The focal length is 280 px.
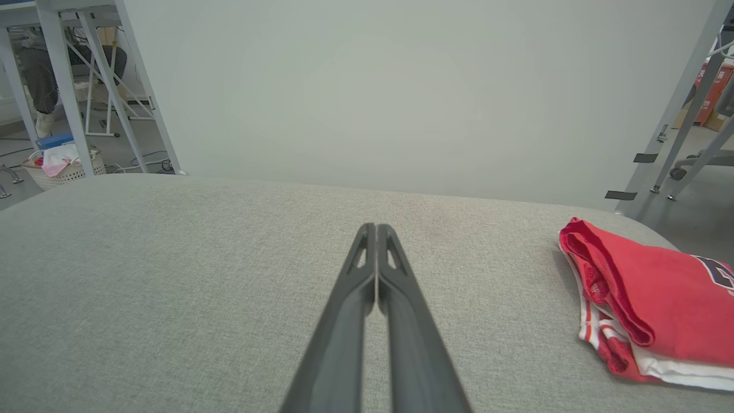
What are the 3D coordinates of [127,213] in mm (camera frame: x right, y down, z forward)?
(-349, 11, 406)

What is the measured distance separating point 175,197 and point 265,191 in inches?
5.53

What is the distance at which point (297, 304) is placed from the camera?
266mm

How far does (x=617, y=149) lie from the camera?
58.4 centimetres

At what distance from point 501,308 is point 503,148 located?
46.7 centimetres

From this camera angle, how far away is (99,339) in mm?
237

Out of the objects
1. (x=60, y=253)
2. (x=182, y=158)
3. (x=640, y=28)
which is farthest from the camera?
(x=182, y=158)

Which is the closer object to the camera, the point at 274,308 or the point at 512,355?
the point at 512,355

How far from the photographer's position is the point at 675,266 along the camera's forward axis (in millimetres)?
264

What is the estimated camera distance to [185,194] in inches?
18.10

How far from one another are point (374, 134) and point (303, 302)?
486 millimetres

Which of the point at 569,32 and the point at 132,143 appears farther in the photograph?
the point at 132,143

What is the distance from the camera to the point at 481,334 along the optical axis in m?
0.240

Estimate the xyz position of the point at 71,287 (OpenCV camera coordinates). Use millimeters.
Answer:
(-309, 87, 284)

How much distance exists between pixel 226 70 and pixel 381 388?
72.9cm

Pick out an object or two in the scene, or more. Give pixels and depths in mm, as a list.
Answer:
- red garment [647, 287]: 231 mm

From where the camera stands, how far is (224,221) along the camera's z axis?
1.258 feet

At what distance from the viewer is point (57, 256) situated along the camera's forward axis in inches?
12.81
